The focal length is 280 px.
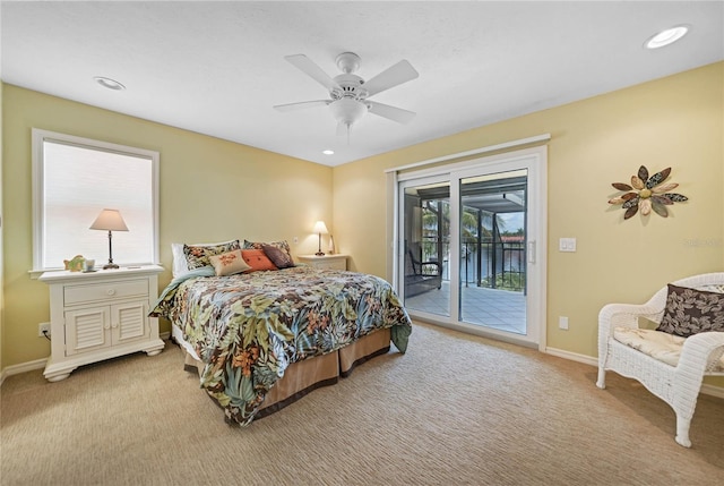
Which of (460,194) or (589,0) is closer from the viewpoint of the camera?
(589,0)

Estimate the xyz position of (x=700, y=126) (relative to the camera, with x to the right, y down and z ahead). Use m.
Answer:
(2.59, -0.89, 2.13)

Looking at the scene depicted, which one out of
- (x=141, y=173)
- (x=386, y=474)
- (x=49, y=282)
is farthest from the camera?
(x=141, y=173)

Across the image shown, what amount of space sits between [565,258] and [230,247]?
12.2ft

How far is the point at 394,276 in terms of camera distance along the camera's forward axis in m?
4.21

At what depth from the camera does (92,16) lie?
168cm

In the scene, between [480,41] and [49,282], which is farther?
[49,282]

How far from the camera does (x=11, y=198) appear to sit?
2.40m

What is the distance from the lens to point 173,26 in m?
1.75

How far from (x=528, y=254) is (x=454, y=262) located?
0.87 meters

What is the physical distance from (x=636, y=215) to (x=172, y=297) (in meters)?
4.24

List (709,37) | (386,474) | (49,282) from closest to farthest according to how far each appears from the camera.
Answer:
(386,474) < (709,37) < (49,282)

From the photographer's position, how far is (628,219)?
2432 mm

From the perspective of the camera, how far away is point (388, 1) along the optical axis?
1.56 metres

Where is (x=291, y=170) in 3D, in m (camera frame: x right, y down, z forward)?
(-1.13, -1.16, 4.48)

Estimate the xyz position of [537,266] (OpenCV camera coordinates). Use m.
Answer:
(1.84, 0.25, 2.92)

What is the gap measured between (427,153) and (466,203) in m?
0.88

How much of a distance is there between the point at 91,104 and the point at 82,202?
3.19ft

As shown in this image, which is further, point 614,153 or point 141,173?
point 141,173

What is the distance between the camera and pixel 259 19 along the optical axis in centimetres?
170

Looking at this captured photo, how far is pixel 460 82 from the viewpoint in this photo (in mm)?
2357

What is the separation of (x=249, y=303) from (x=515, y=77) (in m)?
2.71

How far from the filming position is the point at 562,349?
2779mm
